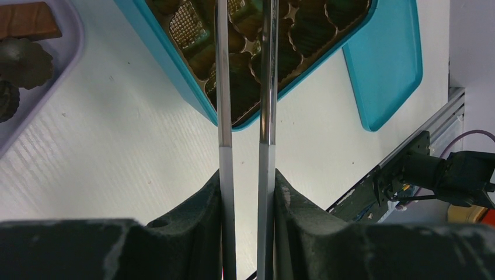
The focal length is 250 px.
Would the part of the lilac tray near 64,46 be in the half of this photo touching the neighbouring image if the neighbour went on the right? Answer: no
Where should a robot be, right or left of the lilac tray near 64,46, to push it away from the side edge of the picture it's nearest? Answer: left
